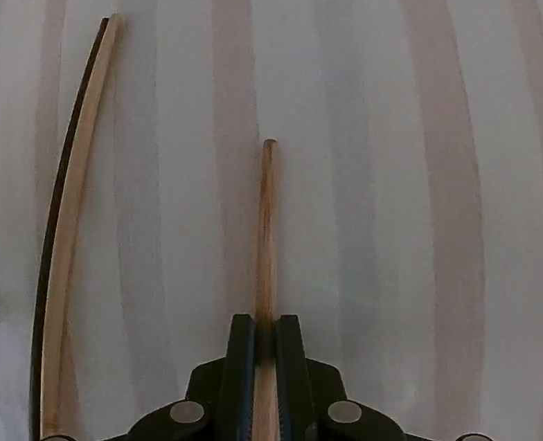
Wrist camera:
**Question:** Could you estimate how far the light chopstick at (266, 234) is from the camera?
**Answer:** Its depth is about 5.0 in.

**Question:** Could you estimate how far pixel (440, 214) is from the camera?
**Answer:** Its depth is about 4.7 in.

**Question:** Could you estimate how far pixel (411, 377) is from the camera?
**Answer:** Its depth is about 4.8 in.

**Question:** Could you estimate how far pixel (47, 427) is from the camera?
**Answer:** Its depth is about 5.3 in.

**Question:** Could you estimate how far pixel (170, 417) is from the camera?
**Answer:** Its depth is about 2.9 in.

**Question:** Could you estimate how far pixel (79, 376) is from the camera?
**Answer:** Its depth is about 5.5 in.

